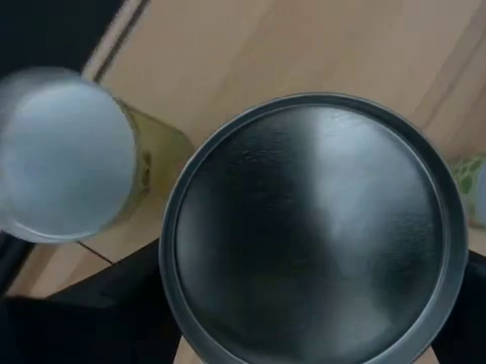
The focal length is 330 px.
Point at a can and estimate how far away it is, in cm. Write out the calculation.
Pixel: (64, 153)
Opposite edges: (20, 237), (104, 90)
Span in the image = √((104 - 20)² + (237 - 90)²) = 169 px
Actual span ≈ 6.2 cm
Distance = focal length × actual span / span in the image = 330 × 6.2 / 169 = 12.1 cm
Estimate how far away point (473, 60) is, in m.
0.261
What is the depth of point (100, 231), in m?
0.122
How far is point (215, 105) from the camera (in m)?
0.218
